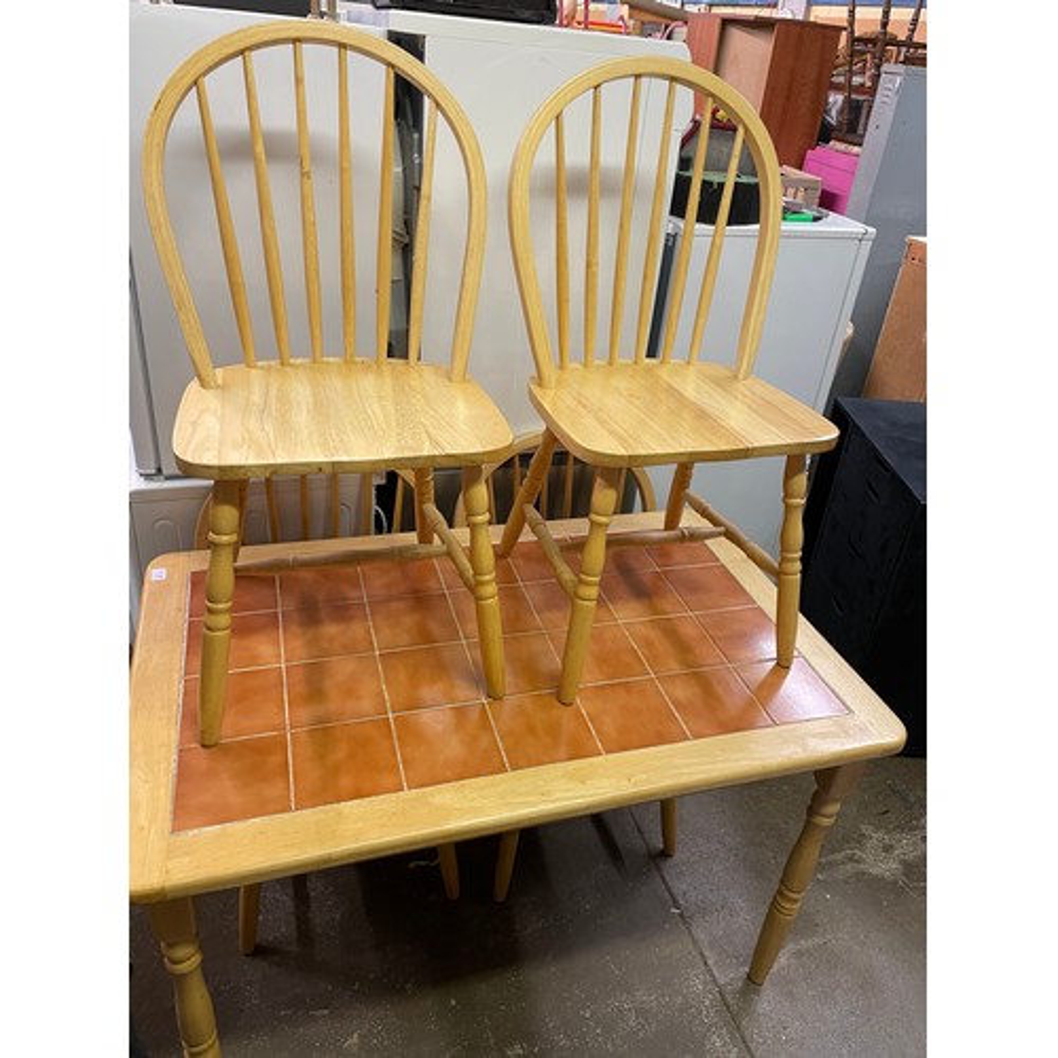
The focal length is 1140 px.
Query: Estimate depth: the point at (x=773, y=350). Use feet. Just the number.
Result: 7.4
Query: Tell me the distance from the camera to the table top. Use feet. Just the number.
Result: 5.0
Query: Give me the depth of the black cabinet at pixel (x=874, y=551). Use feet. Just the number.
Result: 7.3
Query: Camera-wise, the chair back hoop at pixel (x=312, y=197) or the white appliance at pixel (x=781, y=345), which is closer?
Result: chair back hoop
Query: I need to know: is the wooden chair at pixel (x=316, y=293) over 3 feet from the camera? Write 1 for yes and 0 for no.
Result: 1
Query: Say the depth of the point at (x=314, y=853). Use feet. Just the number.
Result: 4.5
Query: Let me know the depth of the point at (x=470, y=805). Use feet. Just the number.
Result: 4.7
